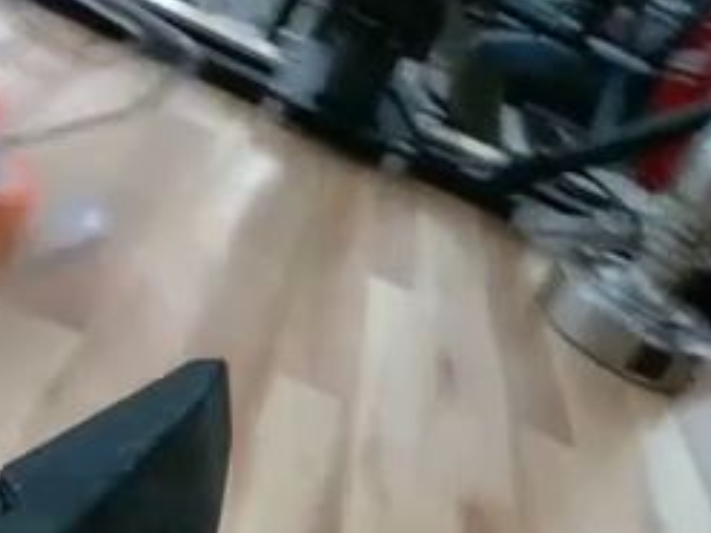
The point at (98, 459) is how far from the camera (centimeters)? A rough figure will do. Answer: 8
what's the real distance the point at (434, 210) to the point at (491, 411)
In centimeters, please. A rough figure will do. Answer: 25
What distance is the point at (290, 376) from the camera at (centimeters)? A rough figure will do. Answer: 44
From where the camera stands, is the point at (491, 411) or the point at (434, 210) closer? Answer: point at (491, 411)
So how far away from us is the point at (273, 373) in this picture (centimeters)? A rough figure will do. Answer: 44
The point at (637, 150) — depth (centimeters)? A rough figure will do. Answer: 78
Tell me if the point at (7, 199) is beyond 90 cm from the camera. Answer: No
